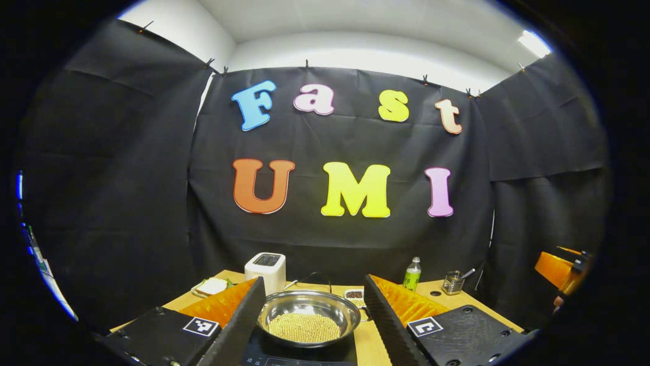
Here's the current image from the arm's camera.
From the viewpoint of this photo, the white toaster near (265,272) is 62.5 cm away.
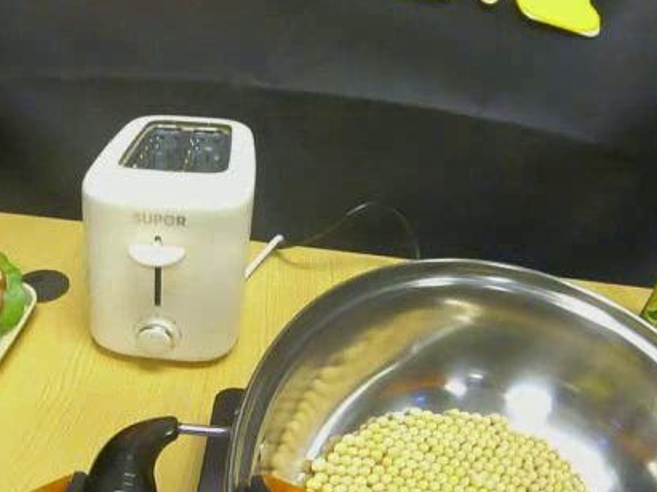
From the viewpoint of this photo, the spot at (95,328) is 42.1 cm away.
